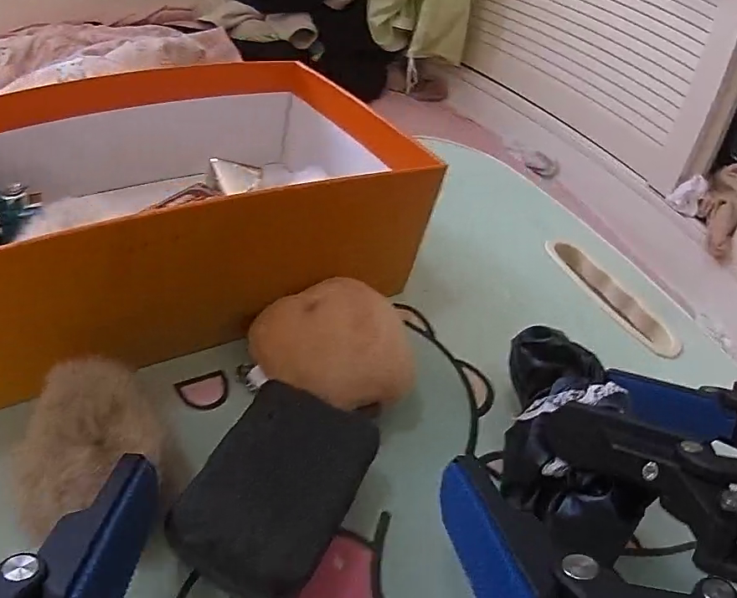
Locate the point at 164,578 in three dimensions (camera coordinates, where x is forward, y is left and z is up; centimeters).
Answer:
(12.1, 5.6, -7.9)

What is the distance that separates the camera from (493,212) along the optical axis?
1.079ft

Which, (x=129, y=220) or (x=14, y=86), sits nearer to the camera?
(x=129, y=220)

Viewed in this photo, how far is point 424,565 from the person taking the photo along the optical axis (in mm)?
145

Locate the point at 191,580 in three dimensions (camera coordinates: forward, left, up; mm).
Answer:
(123, 48, -80)

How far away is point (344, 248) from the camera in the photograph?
0.613ft

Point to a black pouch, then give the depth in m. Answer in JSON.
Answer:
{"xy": [273, 508], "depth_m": 0.120}

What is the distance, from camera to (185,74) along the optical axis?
0.742 feet

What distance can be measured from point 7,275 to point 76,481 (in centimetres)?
5.8

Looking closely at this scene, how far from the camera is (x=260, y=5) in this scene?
116.3 cm

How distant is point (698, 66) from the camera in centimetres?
65.3

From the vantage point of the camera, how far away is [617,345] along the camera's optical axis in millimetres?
257

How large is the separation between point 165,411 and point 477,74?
1.104 m

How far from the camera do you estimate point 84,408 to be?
0.398ft

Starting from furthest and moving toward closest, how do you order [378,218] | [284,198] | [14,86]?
1. [14,86]
2. [378,218]
3. [284,198]

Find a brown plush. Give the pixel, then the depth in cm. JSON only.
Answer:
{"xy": [332, 348], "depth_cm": 16.3}

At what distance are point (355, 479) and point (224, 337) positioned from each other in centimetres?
8.1

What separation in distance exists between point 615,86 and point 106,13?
1.216 metres

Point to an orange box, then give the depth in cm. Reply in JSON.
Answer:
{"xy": [98, 282], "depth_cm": 13.3}

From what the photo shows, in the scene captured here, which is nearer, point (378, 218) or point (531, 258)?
point (378, 218)
